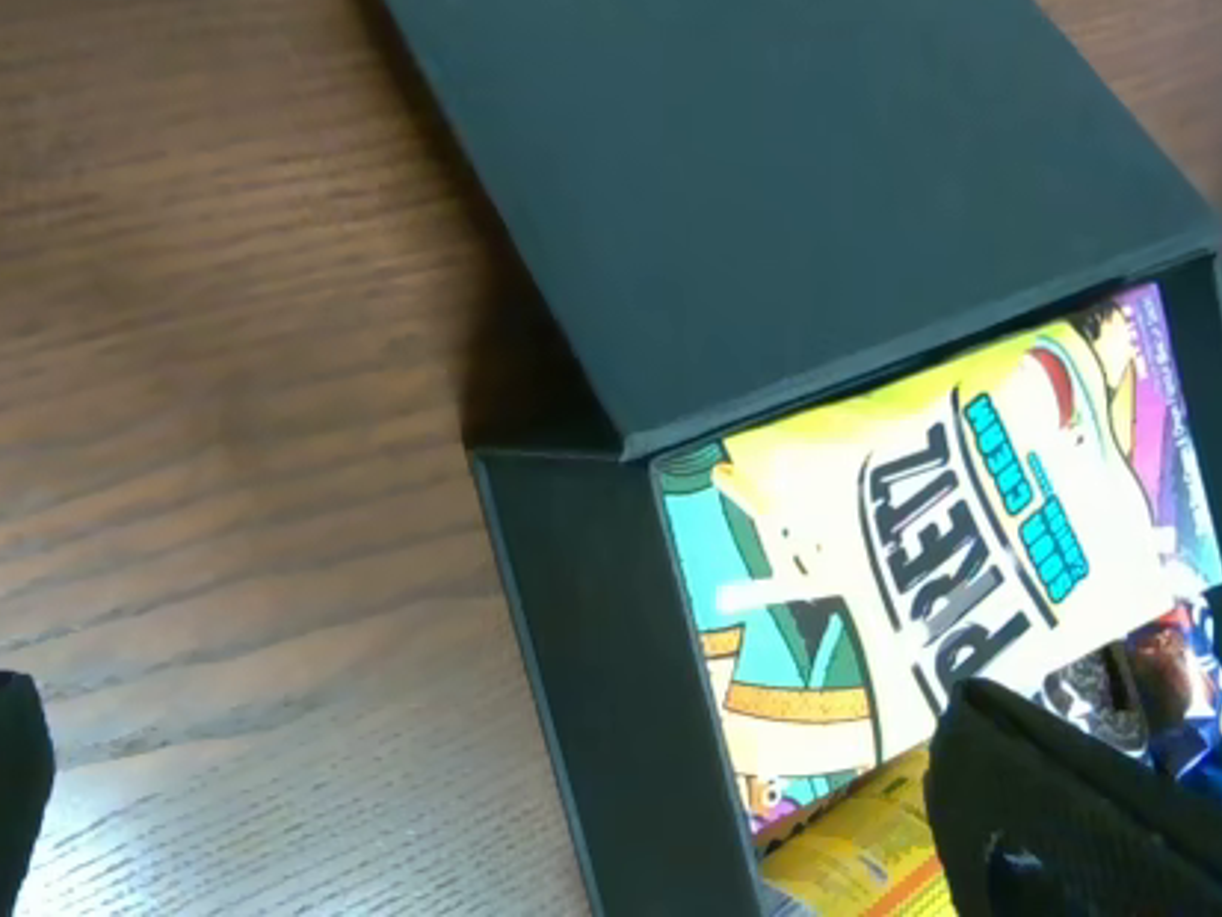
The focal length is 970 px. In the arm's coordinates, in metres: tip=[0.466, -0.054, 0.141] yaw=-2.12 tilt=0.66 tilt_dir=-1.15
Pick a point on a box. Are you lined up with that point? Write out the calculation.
Box: pixel (824, 176)
Going straight down, the gripper lands at: (230, 563)
Error right in the picture ≈ 0.123 m
Error up in the picture ≈ 0.093 m
Picture right, in the arm's axes = (cos(yaw), sin(yaw)) = (cos(-2.12), sin(-2.12)) = (-0.522, -0.853)
Picture up, in the arm's axes = (-sin(yaw), cos(yaw)) = (0.853, -0.522)
Move = error right × picture right + error up × picture up = 0.123 × (-0.522, -0.853) + 0.093 × (0.853, -0.522) = (0.015, -0.153) m
Goal = tip + move = (0.466, -0.054) + (0.015, -0.153) = (0.481, -0.207) m
Length of the move = √(0.015² + (-0.153)²) = 0.154 m
Lined up (within 0.02 m)? 0.154 ≥ 0.02, so no
